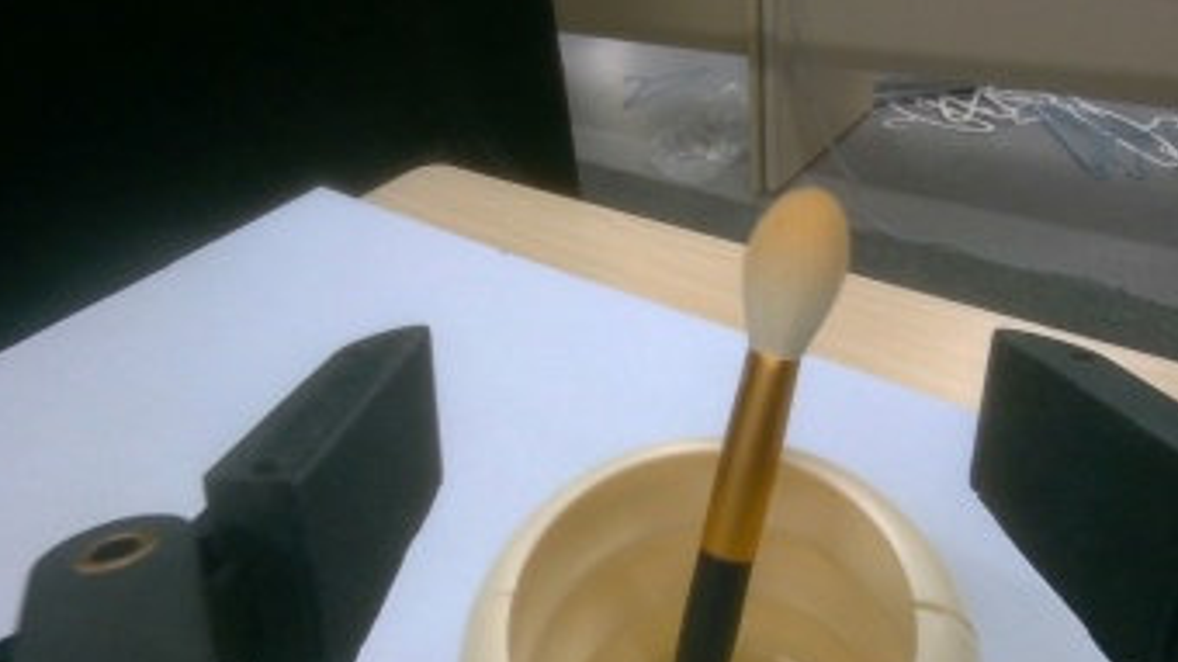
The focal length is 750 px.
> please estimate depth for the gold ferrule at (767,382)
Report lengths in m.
It's 0.156m away.
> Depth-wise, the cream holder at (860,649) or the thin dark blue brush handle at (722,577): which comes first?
The thin dark blue brush handle is closer to the camera.
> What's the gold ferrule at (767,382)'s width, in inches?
roughly 0.5in
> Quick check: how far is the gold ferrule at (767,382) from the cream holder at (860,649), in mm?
That's roughly 87mm.
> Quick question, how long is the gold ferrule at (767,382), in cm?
It's about 4.5cm long.
